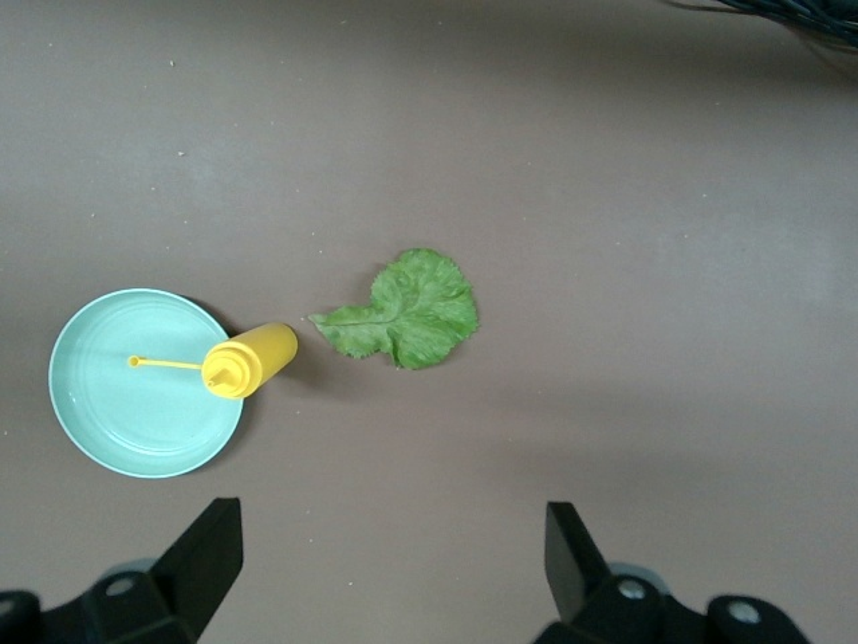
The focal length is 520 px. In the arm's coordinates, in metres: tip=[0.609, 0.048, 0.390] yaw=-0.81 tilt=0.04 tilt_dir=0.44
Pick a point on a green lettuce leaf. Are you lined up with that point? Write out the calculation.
Green lettuce leaf: at (421, 311)
Spot straight below the gripper: (413, 351)
Gap right in the image: about 0.009 m
Gap up in the image: about 0.041 m
Image right, in the arm's axes = (cos(yaw), sin(yaw)) = (cos(-0.81), sin(-0.81)) = (0.689, -0.724)
Image up, in the arm's axes = (-sin(yaw), cos(yaw)) = (0.724, 0.689)
Move = gap right * image right + gap up * image up = 0.009 * (0.689, -0.724) + 0.041 * (0.724, 0.689) = (0.036, 0.022) m
Goal = tip + move = (0.609, 0.048) + (0.036, 0.022) = (0.645, 0.070) m
Length of the move = sqrt(0.036^2 + 0.022^2) = 0.042 m
Lined up (within 0.02 m)? 0.042 >= 0.02, so no
